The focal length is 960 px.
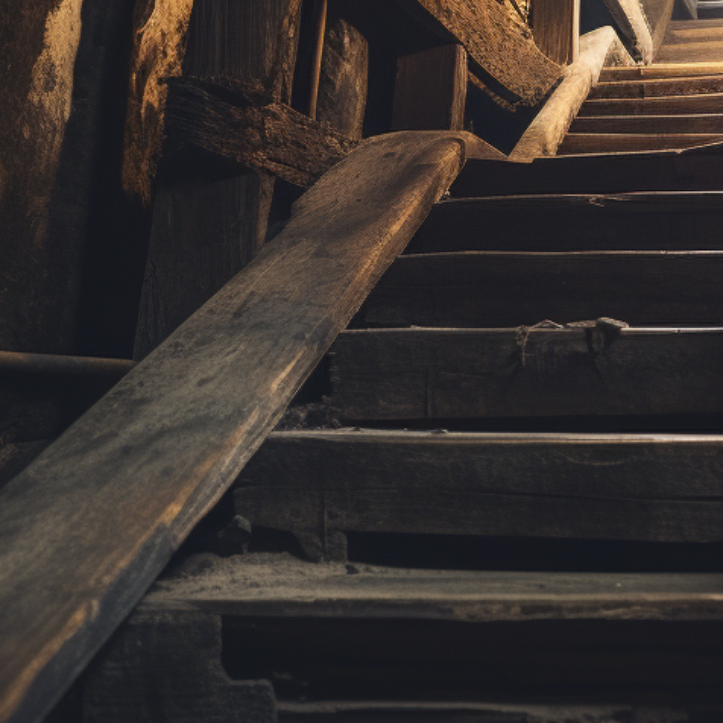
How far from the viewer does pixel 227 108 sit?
2.73m

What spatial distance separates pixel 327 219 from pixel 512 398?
2.66ft

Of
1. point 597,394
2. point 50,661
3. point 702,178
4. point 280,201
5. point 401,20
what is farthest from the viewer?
point 401,20

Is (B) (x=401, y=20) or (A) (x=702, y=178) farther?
(B) (x=401, y=20)

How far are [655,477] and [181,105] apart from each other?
1.83 metres

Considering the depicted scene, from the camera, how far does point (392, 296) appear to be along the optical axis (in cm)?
214

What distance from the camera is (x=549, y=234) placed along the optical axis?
2.32 metres

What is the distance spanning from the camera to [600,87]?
205 inches

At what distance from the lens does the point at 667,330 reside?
5.50ft

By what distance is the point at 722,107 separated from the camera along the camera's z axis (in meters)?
4.15

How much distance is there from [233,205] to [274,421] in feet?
3.97

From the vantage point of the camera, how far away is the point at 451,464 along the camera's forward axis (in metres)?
1.52

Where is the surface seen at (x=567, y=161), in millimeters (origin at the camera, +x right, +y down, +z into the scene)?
(601, -584, 2727)

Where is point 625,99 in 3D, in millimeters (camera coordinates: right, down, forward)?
(1376, -1373, 4828)

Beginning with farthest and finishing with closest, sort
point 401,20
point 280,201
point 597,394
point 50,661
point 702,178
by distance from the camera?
point 401,20 → point 280,201 → point 702,178 → point 597,394 → point 50,661

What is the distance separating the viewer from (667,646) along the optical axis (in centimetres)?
121

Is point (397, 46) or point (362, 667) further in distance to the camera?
point (397, 46)

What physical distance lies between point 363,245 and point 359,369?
40 cm

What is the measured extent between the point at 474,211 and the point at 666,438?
3.69 ft

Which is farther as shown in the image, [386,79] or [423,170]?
[386,79]

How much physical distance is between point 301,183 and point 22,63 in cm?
80

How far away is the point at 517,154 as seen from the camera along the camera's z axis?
362cm

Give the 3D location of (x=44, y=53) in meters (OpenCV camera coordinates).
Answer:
(-0.84, -0.84, 2.72)
